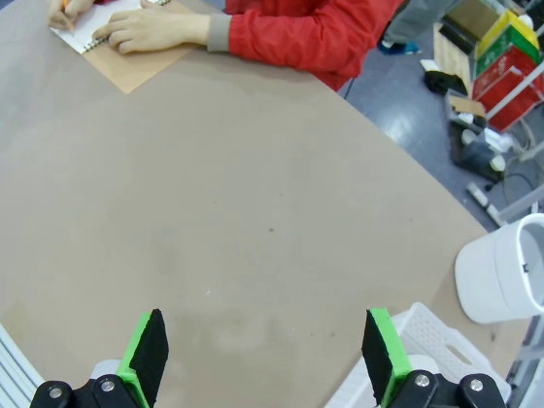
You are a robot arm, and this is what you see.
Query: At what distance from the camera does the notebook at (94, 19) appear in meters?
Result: 0.532 m
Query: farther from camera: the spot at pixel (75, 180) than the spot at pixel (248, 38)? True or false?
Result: False
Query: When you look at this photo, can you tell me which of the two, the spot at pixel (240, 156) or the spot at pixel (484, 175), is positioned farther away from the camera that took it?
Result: The spot at pixel (484, 175)
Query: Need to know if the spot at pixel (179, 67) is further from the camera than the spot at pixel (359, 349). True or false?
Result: True
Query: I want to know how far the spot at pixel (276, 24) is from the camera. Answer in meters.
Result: 0.501 m
